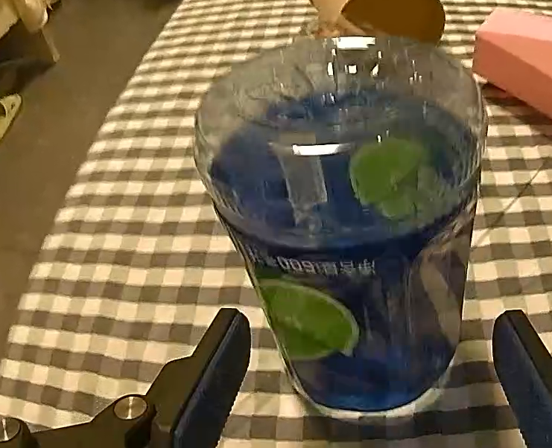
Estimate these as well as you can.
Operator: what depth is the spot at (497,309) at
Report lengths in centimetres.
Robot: 17.3cm
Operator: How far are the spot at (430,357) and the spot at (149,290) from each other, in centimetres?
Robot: 13.5cm
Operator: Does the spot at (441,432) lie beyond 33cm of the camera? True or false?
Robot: false
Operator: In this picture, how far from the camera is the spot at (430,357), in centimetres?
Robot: 12.8cm
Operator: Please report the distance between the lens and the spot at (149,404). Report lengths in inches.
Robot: 3.1in
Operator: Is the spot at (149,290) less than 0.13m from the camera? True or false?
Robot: false
